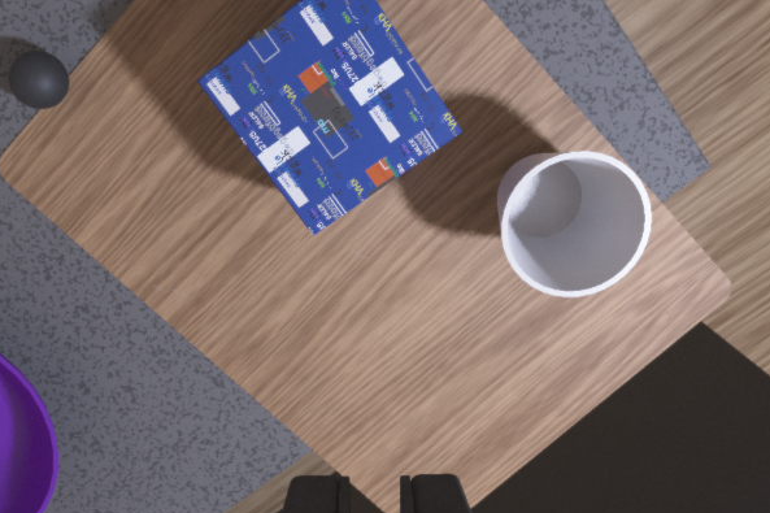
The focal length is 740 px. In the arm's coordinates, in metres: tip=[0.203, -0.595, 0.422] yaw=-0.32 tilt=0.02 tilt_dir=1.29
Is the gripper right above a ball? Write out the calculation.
Ball: at (38, 79)
Spot straight below the gripper: (360, 188)
Error right in the image ≈ -0.172 m
Error up in the image ≈ 0.068 m
Image right, in the arm's axes = (cos(yaw), sin(yaw)) = (cos(-0.32), sin(-0.32)) = (0.949, -0.315)
Image up, in the arm's axes = (-sin(yaw), cos(yaw)) = (0.315, 0.949)
Move = error right × image right + error up × image up = -0.172 × (0.949, -0.315) + 0.068 × (0.315, 0.949) = (-0.142, 0.119) m
New position = tip + move = (0.203, -0.595) + (-0.142, 0.119) = (0.061, -0.476) m
Distance to move = √((-0.142)² + 0.119²) = 0.185 m
Lined up (within 0.02 m)? 0.185 ≥ 0.02, so no
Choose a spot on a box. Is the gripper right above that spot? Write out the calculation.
Box: at (330, 101)
Spot straight below the gripper: (360, 188)
Error right in the image ≈ -0.014 m
Error up in the image ≈ 0.058 m
Image right, in the arm's axes = (cos(yaw), sin(yaw)) = (cos(-0.32), sin(-0.32)) = (0.949, -0.315)
Image up, in the arm's axes = (-sin(yaw), cos(yaw)) = (0.315, 0.949)
Move = error right × image right + error up × image up = -0.014 × (0.949, -0.315) + 0.058 × (0.315, 0.949) = (0.005, 0.059) m
New position = tip + move = (0.203, -0.595) + (0.005, 0.059) = (0.208, -0.536) m
Distance to move = √(0.005² + 0.059²) = 0.059 m
Lined up (within 0.02 m)? 0.059 ≥ 0.02, so no
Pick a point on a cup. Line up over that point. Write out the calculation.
Cup: at (573, 221)
Spot straight below the gripper: (360, 188)
Error right in the image ≈ 0.128 m
Error up in the image ≈ -0.022 m
Image right, in the arm's axes = (cos(yaw), sin(yaw)) = (cos(-0.32), sin(-0.32)) = (0.949, -0.315)
Image up, in the arm's axes = (-sin(yaw), cos(yaw)) = (0.315, 0.949)
Move = error right × image right + error up × image up = 0.128 × (0.949, -0.315) + (-0.022) × (0.315, 0.949) = (0.115, -0.061) m
New position = tip + move = (0.203, -0.595) + (0.115, -0.061) = (0.318, -0.656) m
Distance to move = √(0.115² + (-0.061)²) = 0.130 m
Lined up already (within 0.02 m)? 0.130 ≥ 0.02, so no
